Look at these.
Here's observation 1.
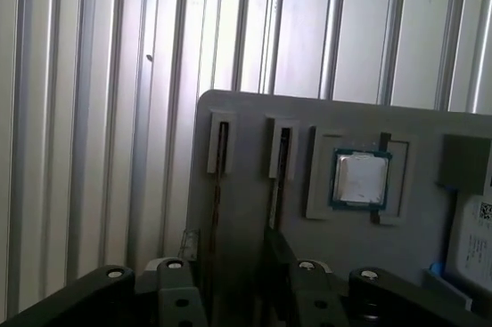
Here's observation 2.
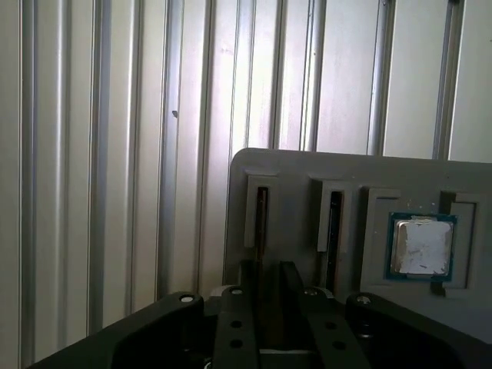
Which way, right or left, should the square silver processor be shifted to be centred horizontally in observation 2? left
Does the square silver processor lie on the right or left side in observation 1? right
